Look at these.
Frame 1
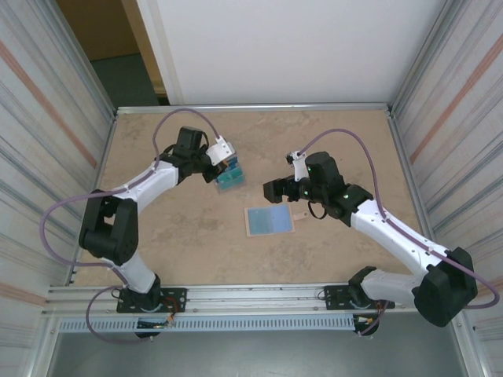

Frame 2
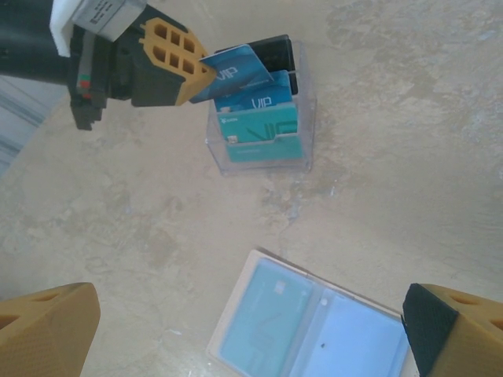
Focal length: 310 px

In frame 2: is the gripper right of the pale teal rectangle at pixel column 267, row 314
No.
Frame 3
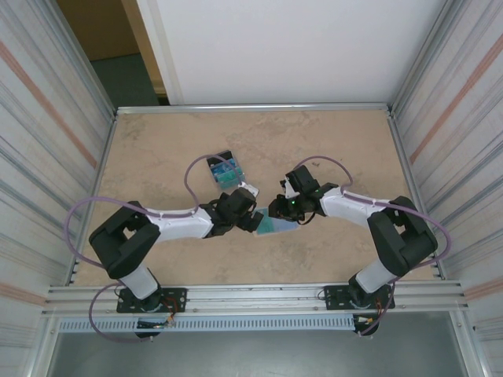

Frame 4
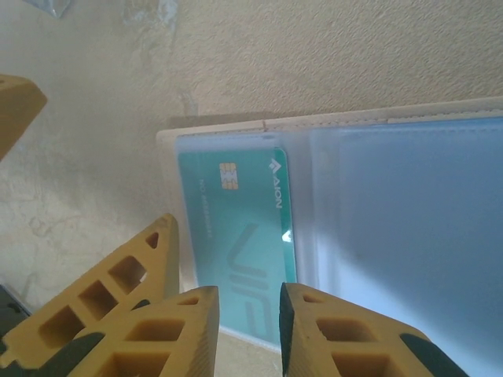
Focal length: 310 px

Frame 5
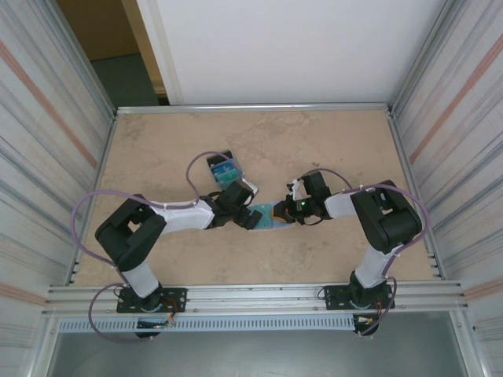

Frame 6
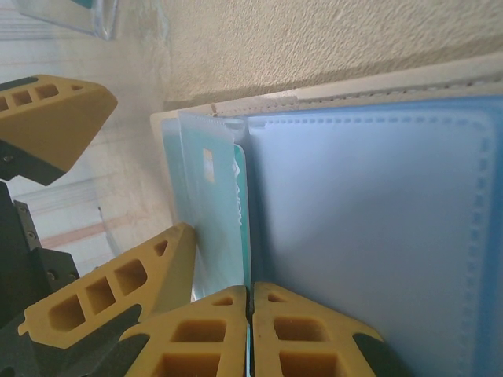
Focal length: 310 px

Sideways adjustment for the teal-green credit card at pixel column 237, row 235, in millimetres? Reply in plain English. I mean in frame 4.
For the teal-green credit card at pixel column 237, row 235: 7 mm to the left.
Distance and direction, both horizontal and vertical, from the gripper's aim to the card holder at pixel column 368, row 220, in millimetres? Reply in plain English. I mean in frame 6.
22 mm to the right and 40 mm up in the gripper's frame.
